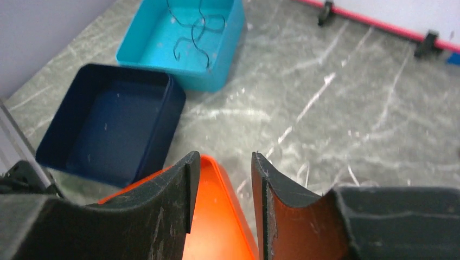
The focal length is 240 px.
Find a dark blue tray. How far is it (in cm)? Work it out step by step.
Position in the image: (106, 143)
Opposite edges: (93, 180), (129, 68)
Size in the image = √((129 − 93)² + (180 − 68)²) = 118 px
True size ≈ 19.4 cm
Depth = focal length × true size / size in the image = 240 × 19.4 / 118 = 39.5 cm
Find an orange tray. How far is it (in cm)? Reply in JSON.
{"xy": [219, 239], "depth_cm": 31.4}
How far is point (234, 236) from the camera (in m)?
0.311
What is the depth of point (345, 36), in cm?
38.9
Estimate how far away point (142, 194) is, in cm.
8.2
